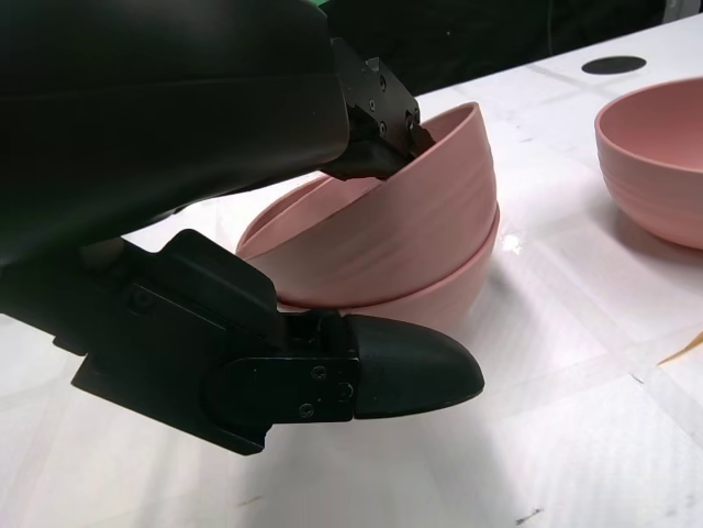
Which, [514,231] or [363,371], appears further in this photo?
[514,231]

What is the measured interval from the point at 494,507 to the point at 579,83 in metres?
0.434

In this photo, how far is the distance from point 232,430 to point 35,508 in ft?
0.464

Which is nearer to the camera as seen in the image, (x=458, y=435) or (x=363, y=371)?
(x=363, y=371)

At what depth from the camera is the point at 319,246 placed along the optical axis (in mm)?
125

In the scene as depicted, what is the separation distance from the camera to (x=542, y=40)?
30.74 inches

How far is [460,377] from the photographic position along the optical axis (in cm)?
11.1

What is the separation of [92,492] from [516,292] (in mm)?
210

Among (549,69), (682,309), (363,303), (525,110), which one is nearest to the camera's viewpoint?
(363,303)

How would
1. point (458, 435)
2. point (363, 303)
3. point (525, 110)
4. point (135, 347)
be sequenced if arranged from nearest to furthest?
1. point (135, 347)
2. point (363, 303)
3. point (458, 435)
4. point (525, 110)

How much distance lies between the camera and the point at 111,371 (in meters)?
0.082

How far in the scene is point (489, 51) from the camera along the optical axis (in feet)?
2.546

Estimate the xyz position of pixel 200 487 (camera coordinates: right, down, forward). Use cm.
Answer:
(-6.0, 8.6, 16.5)

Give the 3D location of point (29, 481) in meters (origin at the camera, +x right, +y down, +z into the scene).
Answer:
(-0.140, 0.092, 0.183)

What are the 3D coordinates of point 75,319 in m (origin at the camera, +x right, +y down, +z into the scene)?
(-0.050, 0.010, 0.076)

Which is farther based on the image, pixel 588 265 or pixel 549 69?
pixel 549 69

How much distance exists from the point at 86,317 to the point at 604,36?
978mm

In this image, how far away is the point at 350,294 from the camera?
0.135 m

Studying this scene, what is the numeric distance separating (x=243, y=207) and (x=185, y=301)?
0.301 metres

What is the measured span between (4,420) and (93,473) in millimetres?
79

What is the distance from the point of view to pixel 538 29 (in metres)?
0.771

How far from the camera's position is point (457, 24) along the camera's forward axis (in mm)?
746

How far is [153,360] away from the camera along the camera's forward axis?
83mm
